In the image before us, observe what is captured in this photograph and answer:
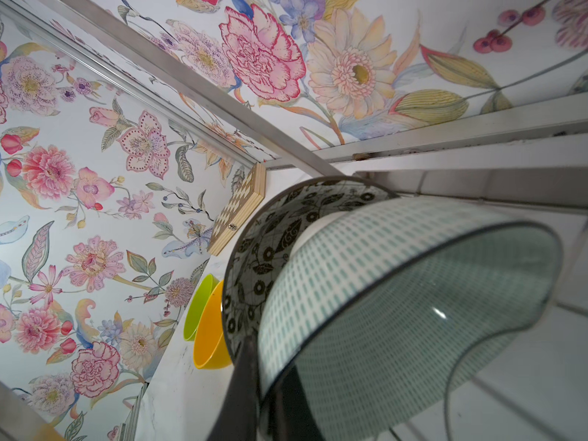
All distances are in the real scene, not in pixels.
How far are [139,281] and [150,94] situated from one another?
0.514 m

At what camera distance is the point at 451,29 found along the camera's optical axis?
192 millimetres

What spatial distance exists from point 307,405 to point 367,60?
10.71 inches

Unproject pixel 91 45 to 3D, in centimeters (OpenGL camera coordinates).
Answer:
(-48.0, 39.1, -50.9)

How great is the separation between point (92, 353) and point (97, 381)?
88 mm

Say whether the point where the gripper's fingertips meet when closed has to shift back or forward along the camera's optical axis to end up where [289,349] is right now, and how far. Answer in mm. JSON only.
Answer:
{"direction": "back", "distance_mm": 30}

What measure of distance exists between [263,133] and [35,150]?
76.0 centimetres

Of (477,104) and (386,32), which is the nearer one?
(386,32)

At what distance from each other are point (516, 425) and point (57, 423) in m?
1.065

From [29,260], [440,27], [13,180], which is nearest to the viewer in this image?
[440,27]

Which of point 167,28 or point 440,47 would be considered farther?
point 167,28

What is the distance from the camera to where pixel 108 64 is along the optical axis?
22.14 inches

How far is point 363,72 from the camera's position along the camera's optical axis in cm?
26.3

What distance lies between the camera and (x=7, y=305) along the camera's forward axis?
567mm

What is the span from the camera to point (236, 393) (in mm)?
66

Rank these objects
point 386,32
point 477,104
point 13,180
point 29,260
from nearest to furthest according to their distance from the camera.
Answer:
point 386,32, point 477,104, point 13,180, point 29,260

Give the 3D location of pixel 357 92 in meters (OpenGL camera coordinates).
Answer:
(0.071, 0.140, -0.293)

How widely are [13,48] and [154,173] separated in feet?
1.372

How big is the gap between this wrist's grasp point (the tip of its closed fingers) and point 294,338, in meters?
0.038

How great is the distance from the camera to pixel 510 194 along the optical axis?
0.128 m

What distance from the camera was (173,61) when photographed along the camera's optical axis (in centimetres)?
13.3

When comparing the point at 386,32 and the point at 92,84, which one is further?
the point at 92,84

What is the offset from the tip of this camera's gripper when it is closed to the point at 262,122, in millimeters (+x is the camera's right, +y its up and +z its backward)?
(-8, 108, -65)

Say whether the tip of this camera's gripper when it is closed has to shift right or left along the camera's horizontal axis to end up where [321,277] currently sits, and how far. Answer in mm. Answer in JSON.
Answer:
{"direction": "right", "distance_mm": 21}

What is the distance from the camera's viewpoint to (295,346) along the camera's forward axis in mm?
64

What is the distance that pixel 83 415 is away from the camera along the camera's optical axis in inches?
27.10

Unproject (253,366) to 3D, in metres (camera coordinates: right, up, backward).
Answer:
(-0.013, -0.041, -0.075)
